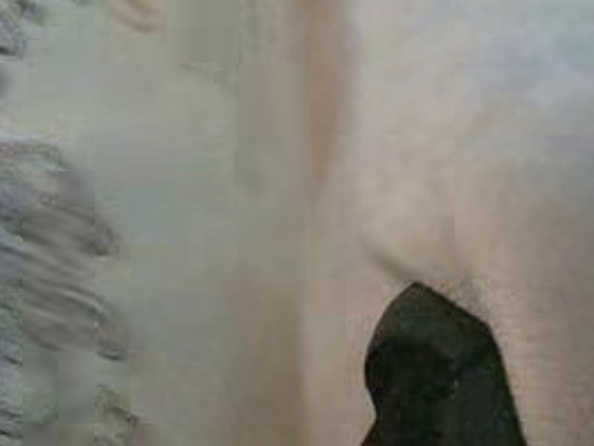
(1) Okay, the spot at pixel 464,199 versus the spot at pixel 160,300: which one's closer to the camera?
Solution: spot at pixel 464,199
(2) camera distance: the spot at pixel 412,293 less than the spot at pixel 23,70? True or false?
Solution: True.
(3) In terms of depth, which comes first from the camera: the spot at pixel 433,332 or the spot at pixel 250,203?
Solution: spot at pixel 433,332
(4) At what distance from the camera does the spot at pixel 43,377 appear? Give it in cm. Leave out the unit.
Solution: 28.1
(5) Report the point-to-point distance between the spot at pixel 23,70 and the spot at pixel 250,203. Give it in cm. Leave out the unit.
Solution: 10.8
